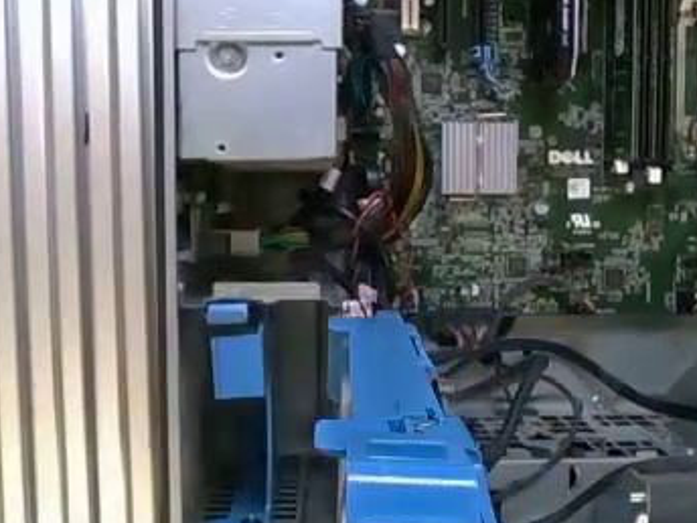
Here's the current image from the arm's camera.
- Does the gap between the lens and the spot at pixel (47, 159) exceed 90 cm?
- Nope.
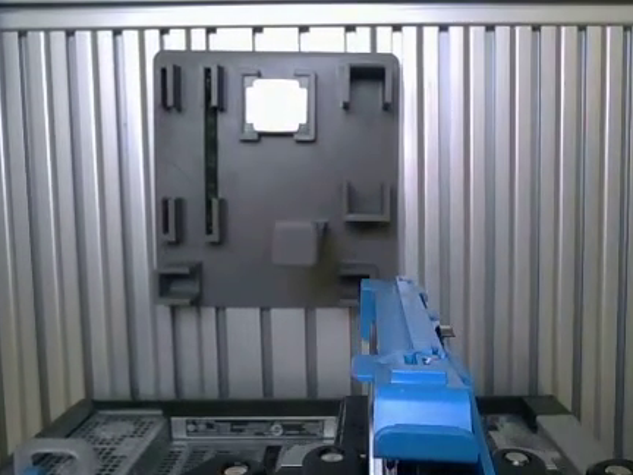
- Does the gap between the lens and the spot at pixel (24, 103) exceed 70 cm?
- Nope.
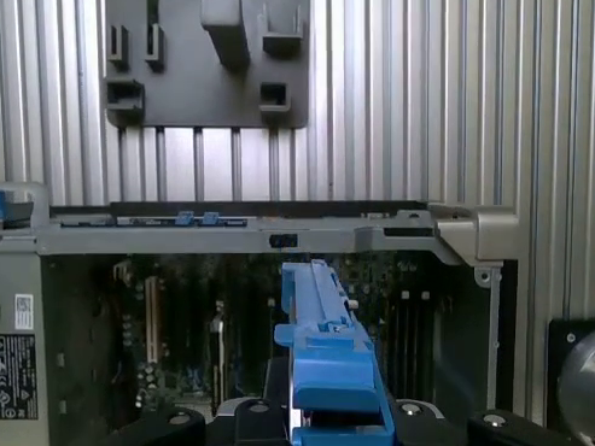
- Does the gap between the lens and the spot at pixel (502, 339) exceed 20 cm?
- Yep.
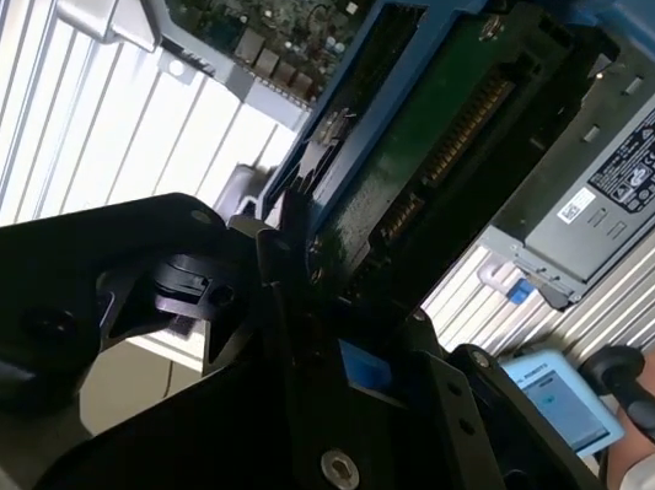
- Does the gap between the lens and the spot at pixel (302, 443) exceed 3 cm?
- Yep.
